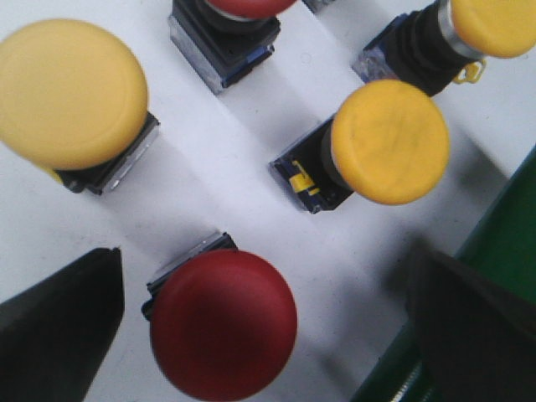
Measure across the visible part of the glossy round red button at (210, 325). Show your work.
True size ~ 3.8 cm
Opposite edges: (151, 325), (296, 325)
Size in pixels = 296 - 151 = 145 px
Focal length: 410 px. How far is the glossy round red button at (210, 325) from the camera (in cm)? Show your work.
Depth = focal length * true size / size in pixels = 410 * 3.8 / 145 = 10.7 cm
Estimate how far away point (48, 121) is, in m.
0.10
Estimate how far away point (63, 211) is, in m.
0.17
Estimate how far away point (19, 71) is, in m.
0.10
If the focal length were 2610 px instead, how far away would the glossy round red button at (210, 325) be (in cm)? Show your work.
Depth = focal length * true size / size in pixels = 2610 * 3.8 / 145 = 68.4 cm
